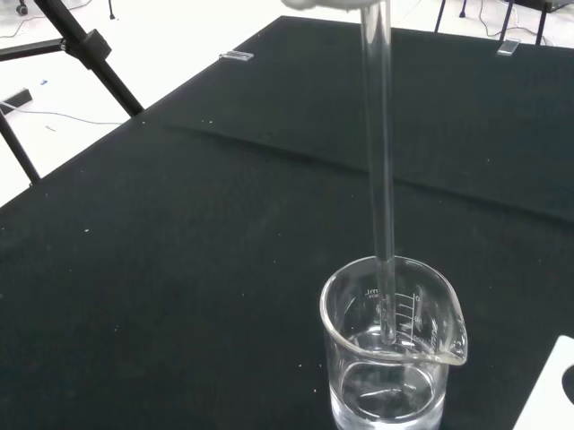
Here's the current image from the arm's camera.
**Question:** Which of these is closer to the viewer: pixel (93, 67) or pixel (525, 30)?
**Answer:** Pixel (93, 67)

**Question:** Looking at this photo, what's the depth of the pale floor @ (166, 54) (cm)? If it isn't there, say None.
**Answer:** 253.7 centimetres

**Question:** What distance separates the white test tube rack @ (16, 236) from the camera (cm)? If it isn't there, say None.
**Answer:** None

